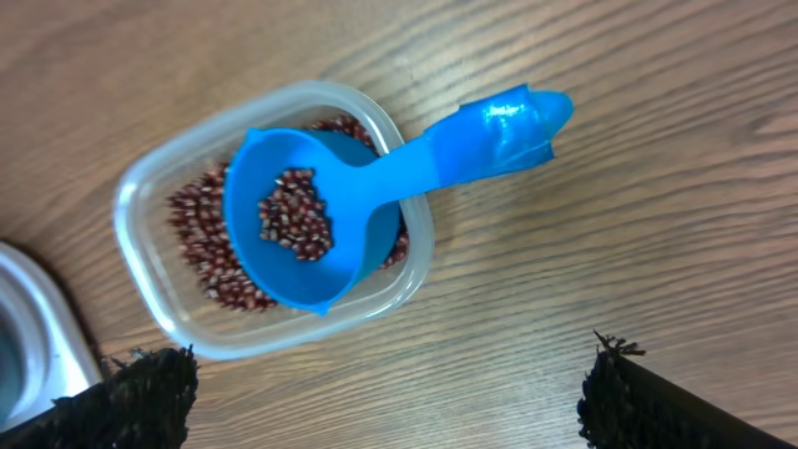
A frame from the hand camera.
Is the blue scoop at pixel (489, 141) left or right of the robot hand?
Right.
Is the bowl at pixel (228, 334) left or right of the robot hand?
Left.
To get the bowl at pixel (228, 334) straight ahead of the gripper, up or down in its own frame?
Move the gripper down.
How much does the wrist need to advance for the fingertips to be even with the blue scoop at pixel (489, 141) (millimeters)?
Approximately 62 mm.
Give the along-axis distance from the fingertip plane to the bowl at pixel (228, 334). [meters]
Still 0.107 m.
